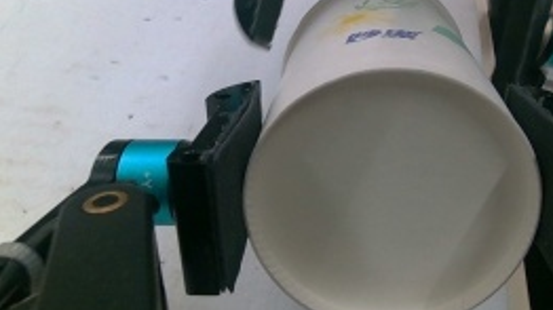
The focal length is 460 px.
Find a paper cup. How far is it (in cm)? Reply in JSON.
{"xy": [393, 186], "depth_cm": 8.0}
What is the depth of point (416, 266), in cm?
8.4
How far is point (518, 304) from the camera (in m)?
0.203
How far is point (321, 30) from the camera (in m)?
0.104
